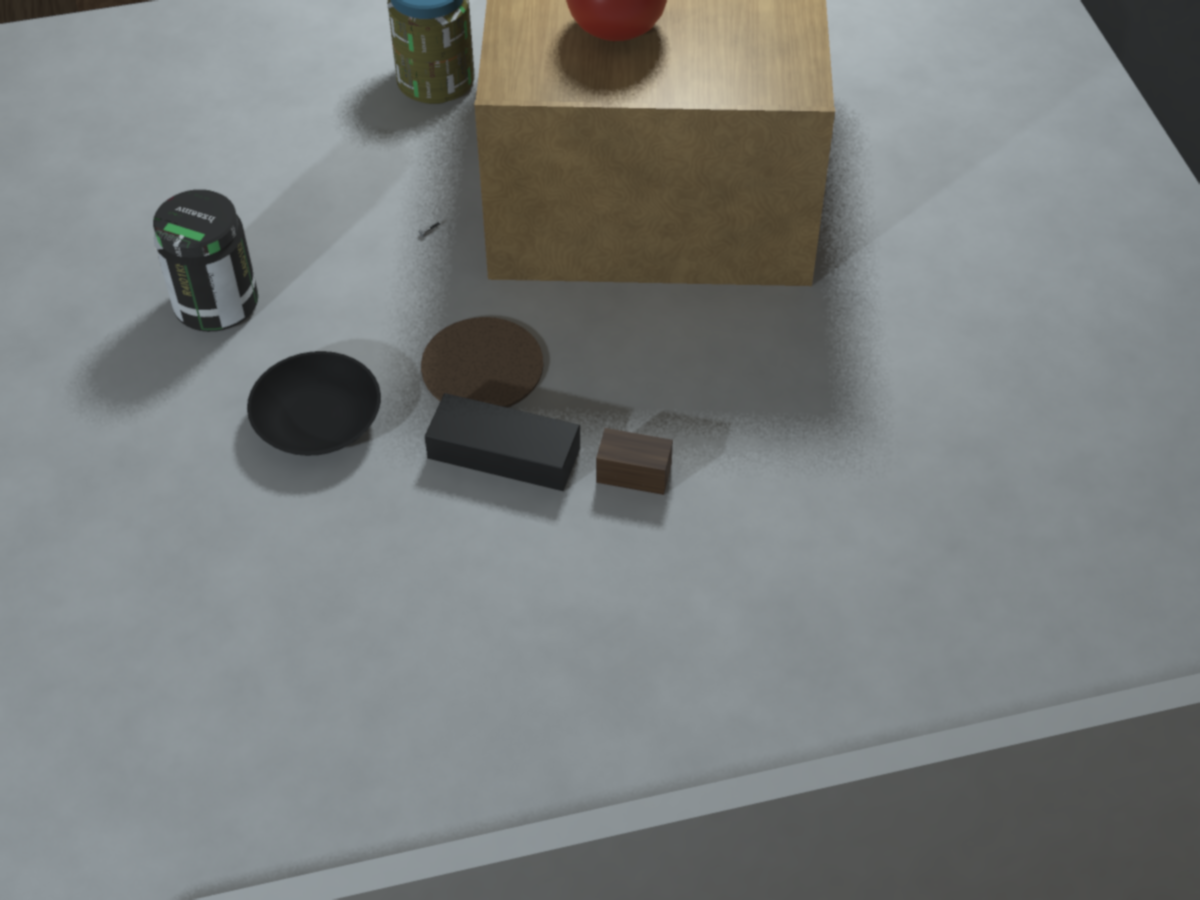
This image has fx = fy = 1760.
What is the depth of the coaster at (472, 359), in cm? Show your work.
True size: about 10.2 cm
Edge pixels: (422, 354), (542, 366)
Apparent size = sqrt((542 - 422)^2 + (366 - 354)^2) = 121 px
Depth = focal length * true size / apparent size = 1760 * 10.2 / 121 = 148.4 cm
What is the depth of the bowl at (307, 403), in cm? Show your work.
True size: about 10.8 cm
Edge pixels: (247, 403), (380, 403)
Apparent size = 380 - 247 = 133 px
Depth = focal length * true size / apparent size = 1760 * 10.8 / 133 = 142.9 cm
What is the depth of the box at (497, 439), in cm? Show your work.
True size: about 12.0 cm
Edge pixels: (430, 424), (575, 458)
Apparent size = sqrt((575 - 430)^2 + (458 - 424)^2) = 149 px
Depth = focal length * true size / apparent size = 1760 * 12.0 / 149 = 141.7 cm
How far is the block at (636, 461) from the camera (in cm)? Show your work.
True size: about 5.8 cm
Edge pixels: (597, 454), (670, 467)
Apparent size = sqrt((670 - 597)^2 + (467 - 454)^2) = 74 px
Depth = focal length * true size / apparent size = 1760 * 5.8 / 74 = 137.9 cm
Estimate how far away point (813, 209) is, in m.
1.463
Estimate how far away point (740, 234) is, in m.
1.489
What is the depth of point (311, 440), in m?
1.428
